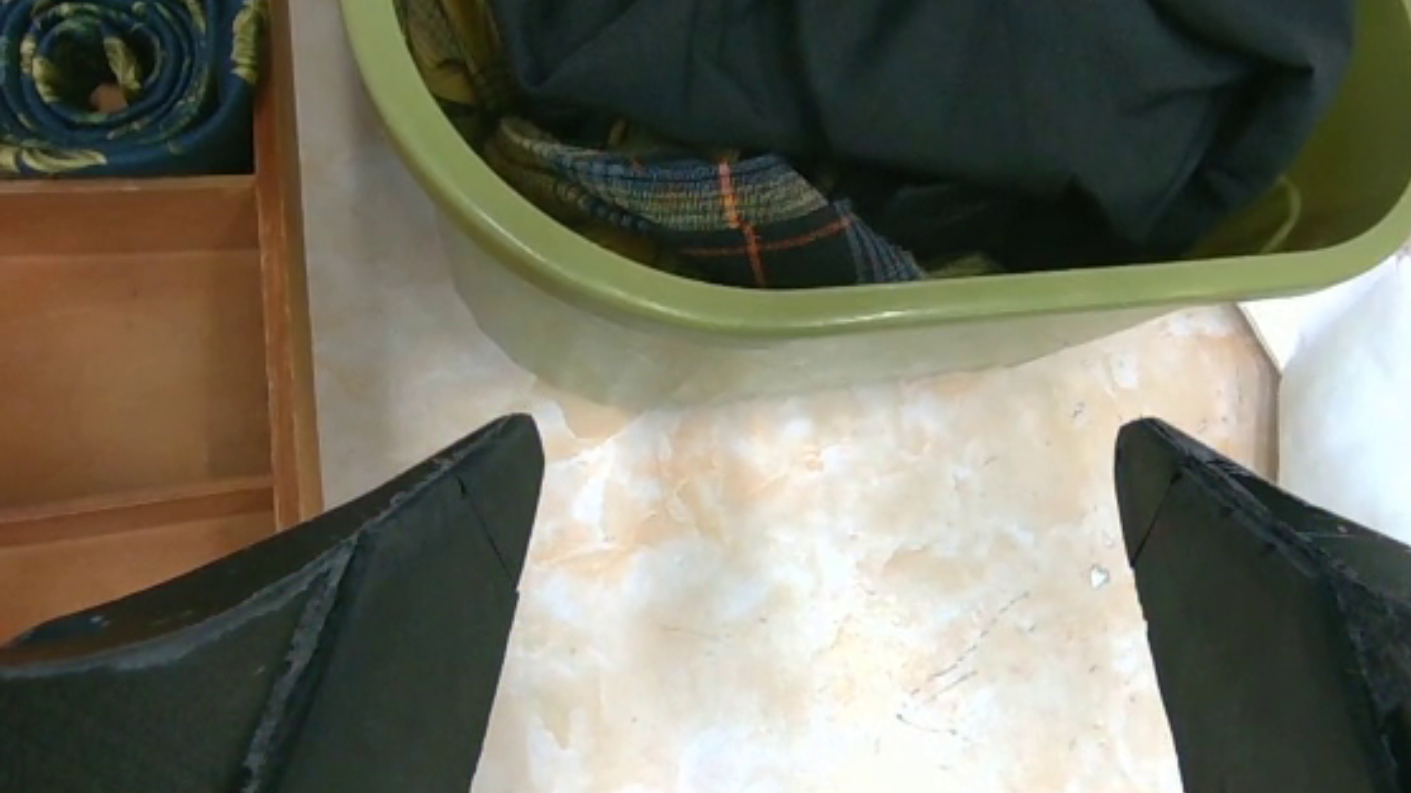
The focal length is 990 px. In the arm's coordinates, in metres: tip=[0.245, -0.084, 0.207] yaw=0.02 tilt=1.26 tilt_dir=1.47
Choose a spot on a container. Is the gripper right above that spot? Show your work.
Container: at (644, 317)
Going straight down, the gripper lands at: (643, 580)
Offset right in the image ≈ -0.025 m
Offset up in the image ≈ 0.027 m
Image right, in the arm's axes = (cos(yaw), sin(yaw)) = (cos(0.02), sin(0.02)) = (1.000, 0.020)
Image up, in the arm's axes = (-sin(yaw), cos(yaw)) = (-0.020, 1.000)
Move = offset right × image right + offset up × image up = -0.025 × (1.000, 0.020) + 0.027 × (-0.020, 1.000) = (-0.026, 0.026) m
New position = tip + move = (0.245, -0.084) + (-0.026, 0.026) = (0.219, -0.058) m
Distance to move = √((-0.026)² + 0.026²) = 0.037 m
Lined up (within 0.02 m)? 0.037 ≥ 0.02, so no
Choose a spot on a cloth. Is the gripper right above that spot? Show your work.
Cloth: at (132, 1)
Going straight down, the gripper lands at: (643, 580)
Offset right in the image ≈ -0.163 m
Offset up in the image ≈ 0.148 m
Image right, in the arm's axes = (cos(yaw), sin(yaw)) = (cos(0.02), sin(0.02)) = (1.000, 0.020)
Image up, in the arm's axes = (-sin(yaw), cos(yaw)) = (-0.020, 1.000)
Move = offset right × image right + offset up × image up = -0.163 × (1.000, 0.020) + 0.148 × (-0.020, 1.000) = (-0.166, 0.145) m
New position = tip + move = (0.245, -0.084) + (-0.166, 0.145) = (0.079, 0.061) m
Distance to move = √((-0.166)² + 0.145²) = 0.220 m
Lined up (within 0.02 m)? 0.220 ≥ 0.02, so no
